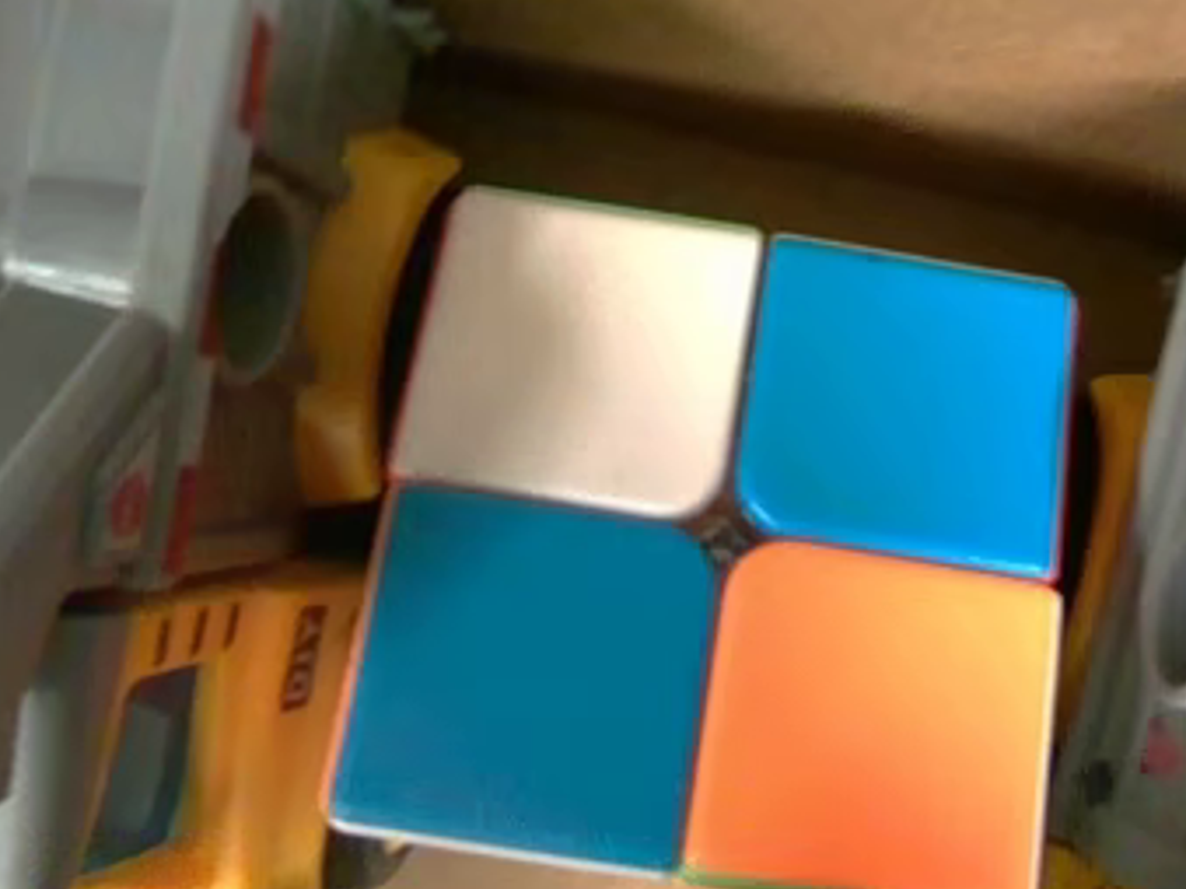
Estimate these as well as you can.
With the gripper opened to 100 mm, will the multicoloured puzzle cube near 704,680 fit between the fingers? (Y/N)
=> Y
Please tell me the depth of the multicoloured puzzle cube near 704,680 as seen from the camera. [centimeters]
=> 9.2 cm.
